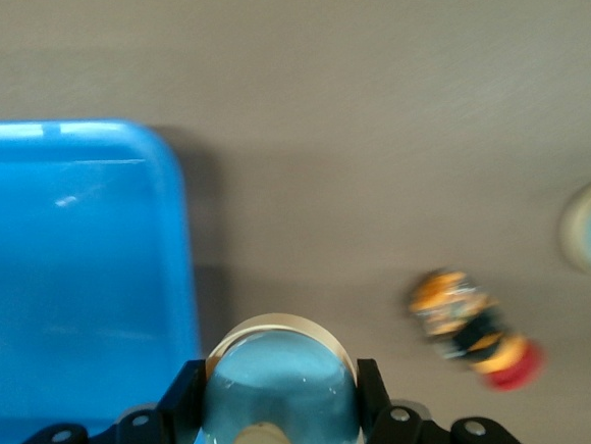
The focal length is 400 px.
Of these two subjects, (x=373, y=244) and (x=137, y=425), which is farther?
(x=373, y=244)

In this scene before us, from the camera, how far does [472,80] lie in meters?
0.228

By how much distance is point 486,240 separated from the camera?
24.8cm

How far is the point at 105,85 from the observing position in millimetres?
242

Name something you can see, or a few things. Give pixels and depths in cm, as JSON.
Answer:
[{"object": "blue bell", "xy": [280, 404], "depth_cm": 12.9}]

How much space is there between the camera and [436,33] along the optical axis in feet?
0.733

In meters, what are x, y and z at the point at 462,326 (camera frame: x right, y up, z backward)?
(0.099, -0.062, -0.229)

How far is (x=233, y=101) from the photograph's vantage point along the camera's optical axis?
0.239 metres

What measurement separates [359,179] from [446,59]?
0.084 metres

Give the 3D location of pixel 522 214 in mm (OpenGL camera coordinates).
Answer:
(143, 4, -243)

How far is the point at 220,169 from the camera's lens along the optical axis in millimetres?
249

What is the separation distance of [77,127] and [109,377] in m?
0.179

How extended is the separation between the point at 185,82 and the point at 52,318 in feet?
0.620

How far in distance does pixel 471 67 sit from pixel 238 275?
0.191 m

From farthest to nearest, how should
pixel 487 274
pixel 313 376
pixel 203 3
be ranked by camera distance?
1. pixel 487 274
2. pixel 203 3
3. pixel 313 376

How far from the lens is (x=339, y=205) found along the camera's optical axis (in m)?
0.249

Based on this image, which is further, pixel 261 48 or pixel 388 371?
pixel 388 371

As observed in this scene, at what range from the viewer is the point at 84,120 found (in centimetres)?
21.7
